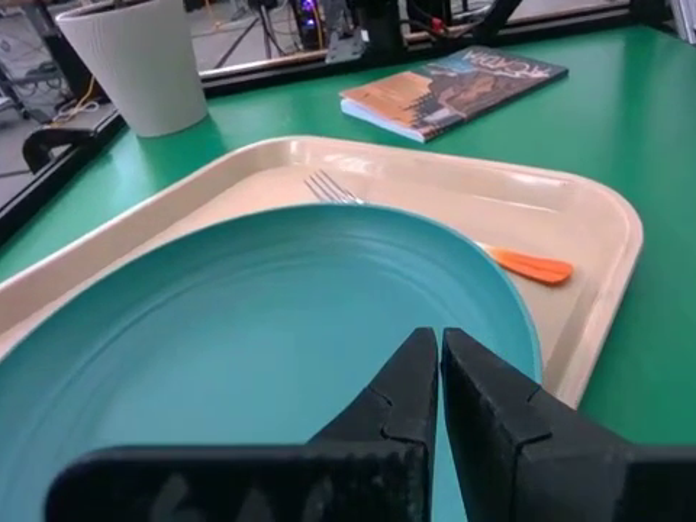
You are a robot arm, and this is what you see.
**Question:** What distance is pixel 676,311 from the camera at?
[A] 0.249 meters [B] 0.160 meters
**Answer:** A

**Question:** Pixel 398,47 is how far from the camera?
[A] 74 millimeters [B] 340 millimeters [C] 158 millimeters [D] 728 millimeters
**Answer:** D

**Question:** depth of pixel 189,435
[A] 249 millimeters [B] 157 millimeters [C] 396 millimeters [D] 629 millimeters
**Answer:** A

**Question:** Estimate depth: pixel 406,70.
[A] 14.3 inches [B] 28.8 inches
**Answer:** B

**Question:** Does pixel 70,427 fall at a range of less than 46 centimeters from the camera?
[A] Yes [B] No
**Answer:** A

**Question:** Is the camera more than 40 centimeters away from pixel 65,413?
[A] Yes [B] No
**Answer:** B

